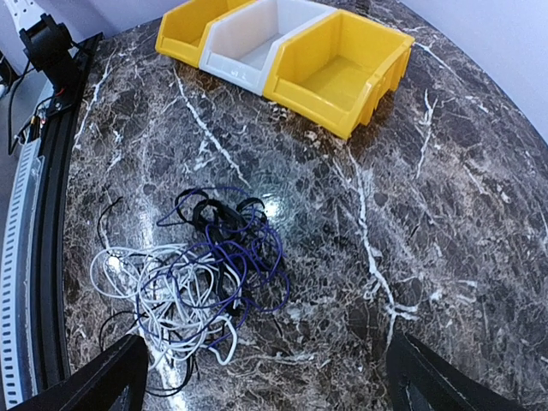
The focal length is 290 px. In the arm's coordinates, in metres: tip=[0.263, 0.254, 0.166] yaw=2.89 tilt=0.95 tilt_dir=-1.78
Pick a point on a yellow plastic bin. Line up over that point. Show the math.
Yellow plastic bin: pixel (331, 73)
Where the gripper would land: (277, 354)
Error right in the picture ~ 0.085 m
Error up in the picture ~ 0.355 m
Picture right, in the arm's axes = (cos(yaw), sin(yaw)) = (cos(2.89), sin(2.89)) = (-0.969, 0.249)
Picture up, in the arm's axes = (-sin(yaw), cos(yaw)) = (-0.249, -0.969)
Move = error right * picture right + error up * picture up = 0.085 * (-0.969, 0.249) + 0.355 * (-0.249, -0.969) = (-0.171, -0.323) m
New position = tip + move = (0.263, 0.254) + (-0.171, -0.323) = (0.092, -0.069) m
Distance to move = sqrt((-0.171)**2 + (-0.323)**2) = 0.365 m
Already lined up (within 0.02 m)? 0.365 >= 0.02, so no
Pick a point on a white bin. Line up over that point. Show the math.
White bin: pixel (242, 43)
Where the gripper would land: (277, 354)
Error right in the picture ~ -0.044 m
Error up in the picture ~ 0.416 m
Picture right, in the arm's axes = (cos(yaw), sin(yaw)) = (cos(2.89), sin(2.89)) = (-0.969, 0.249)
Picture up, in the arm's axes = (-sin(yaw), cos(yaw)) = (-0.249, -0.969)
Move = error right * picture right + error up * picture up = -0.044 * (-0.969, 0.249) + 0.416 * (-0.249, -0.969) = (-0.061, -0.414) m
New position = tip + move = (0.263, 0.254) + (-0.061, -0.414) = (0.202, -0.160) m
Distance to move = sqrt((-0.061)**2 + (-0.414)**2) = 0.418 m
Already lined up (within 0.02 m)? 0.418 >= 0.02, so no
